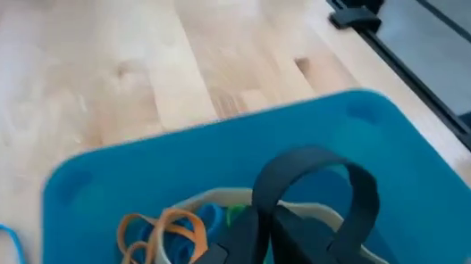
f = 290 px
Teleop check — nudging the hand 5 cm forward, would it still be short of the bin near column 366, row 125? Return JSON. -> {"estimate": true}
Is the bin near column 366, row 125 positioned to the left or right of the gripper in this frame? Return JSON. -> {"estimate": "right"}
